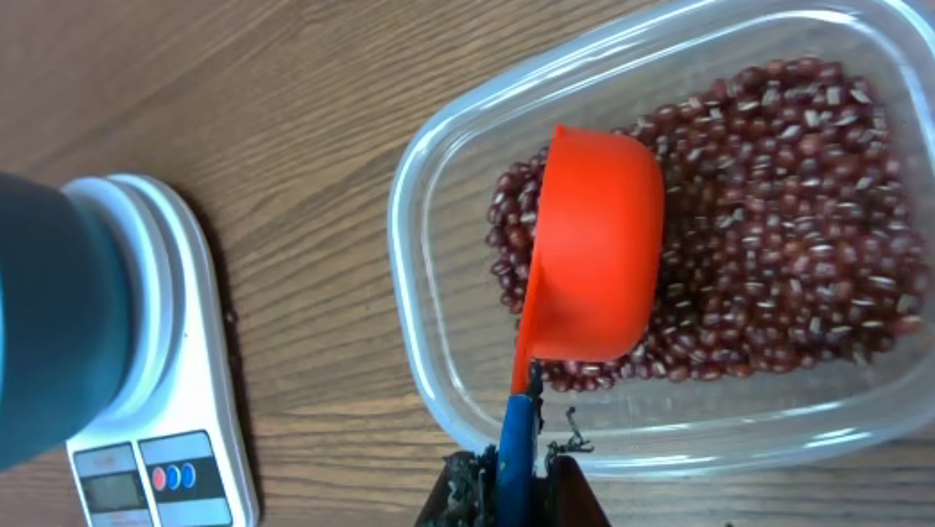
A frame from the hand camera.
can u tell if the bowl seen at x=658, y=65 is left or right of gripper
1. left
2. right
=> 2
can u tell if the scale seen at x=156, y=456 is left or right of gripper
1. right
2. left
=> 2
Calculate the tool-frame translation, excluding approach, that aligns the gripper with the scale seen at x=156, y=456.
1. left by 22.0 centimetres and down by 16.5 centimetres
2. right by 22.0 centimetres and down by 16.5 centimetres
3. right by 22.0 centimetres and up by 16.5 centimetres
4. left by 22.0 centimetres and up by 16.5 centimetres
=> 1
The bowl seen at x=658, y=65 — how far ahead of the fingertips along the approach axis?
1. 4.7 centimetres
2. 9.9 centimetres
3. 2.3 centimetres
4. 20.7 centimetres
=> 2
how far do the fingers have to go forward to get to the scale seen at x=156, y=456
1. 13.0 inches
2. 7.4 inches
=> 2
